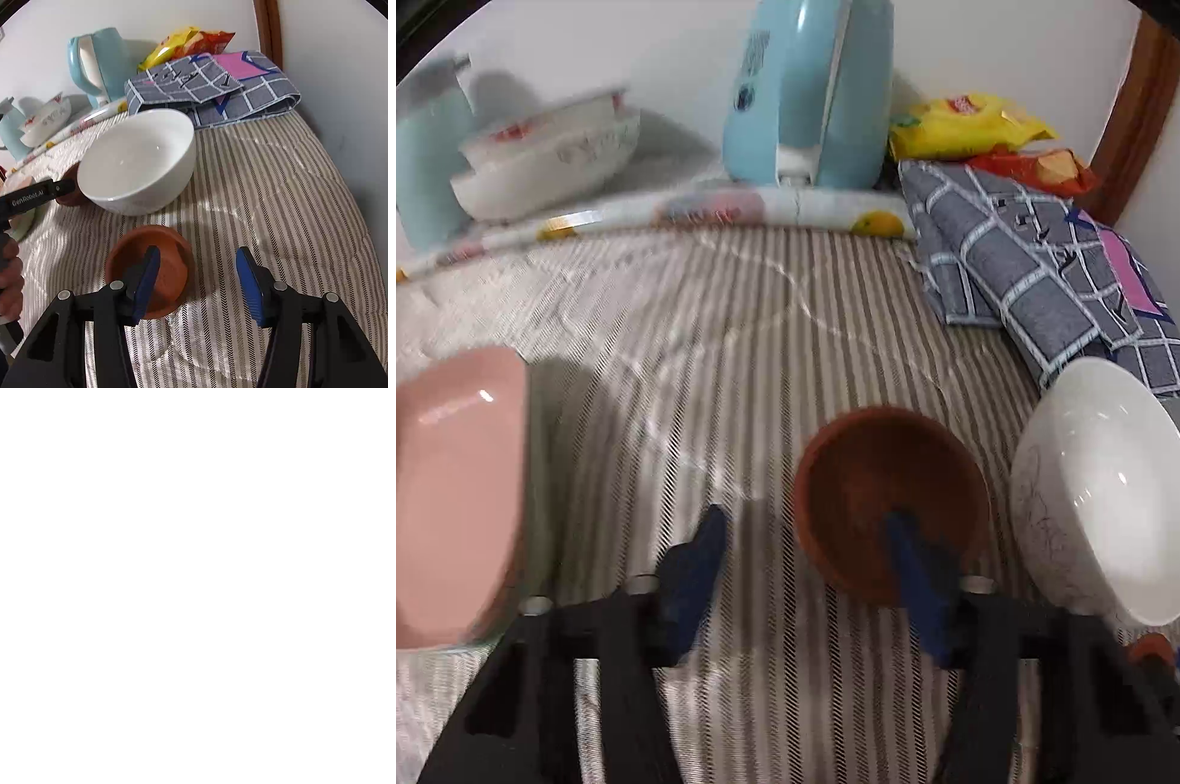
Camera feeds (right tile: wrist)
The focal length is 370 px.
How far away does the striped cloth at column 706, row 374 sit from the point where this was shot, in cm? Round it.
Approximately 18 cm.
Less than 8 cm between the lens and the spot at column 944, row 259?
no
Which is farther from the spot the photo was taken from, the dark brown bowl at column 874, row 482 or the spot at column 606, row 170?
Looks like the spot at column 606, row 170.
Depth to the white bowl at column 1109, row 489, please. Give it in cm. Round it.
About 13 cm from the camera.
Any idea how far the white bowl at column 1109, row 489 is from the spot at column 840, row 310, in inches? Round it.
Roughly 7 in in a straight line.
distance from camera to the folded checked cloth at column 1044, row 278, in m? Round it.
Roughly 0.15 m from the viewpoint.
